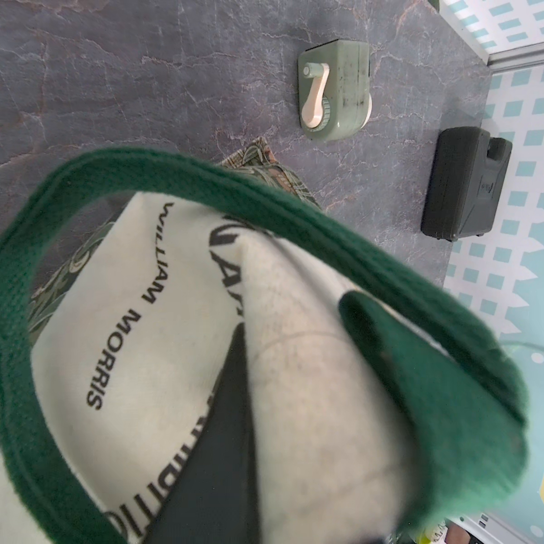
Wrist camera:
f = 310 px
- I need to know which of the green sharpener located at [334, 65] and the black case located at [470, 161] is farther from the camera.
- the black case
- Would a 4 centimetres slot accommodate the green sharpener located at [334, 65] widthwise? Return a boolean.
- false
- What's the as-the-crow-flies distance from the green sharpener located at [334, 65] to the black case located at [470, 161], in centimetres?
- 40.7 centimetres
